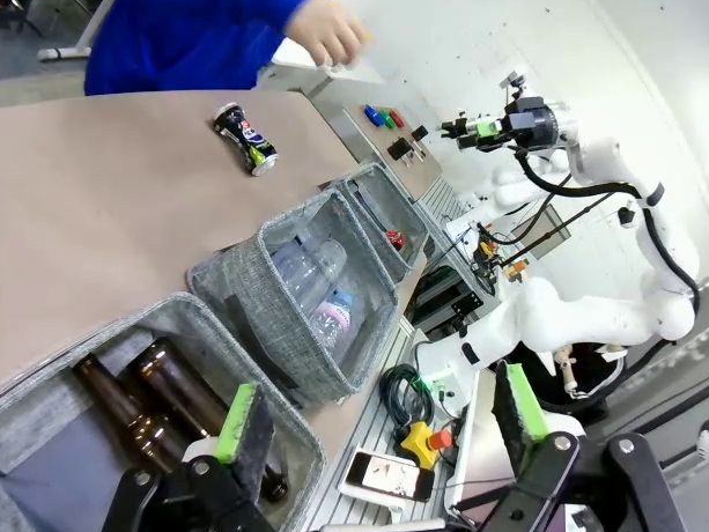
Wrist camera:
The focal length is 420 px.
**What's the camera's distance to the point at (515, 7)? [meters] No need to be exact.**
approx. 2.47 m

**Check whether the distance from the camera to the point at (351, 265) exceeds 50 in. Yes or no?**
no

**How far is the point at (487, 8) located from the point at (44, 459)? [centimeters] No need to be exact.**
approx. 328 cm

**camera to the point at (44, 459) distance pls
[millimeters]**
approx. 240 mm

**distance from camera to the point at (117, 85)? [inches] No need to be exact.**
approx. 27 in

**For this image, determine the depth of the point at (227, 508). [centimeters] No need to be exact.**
approx. 8 cm

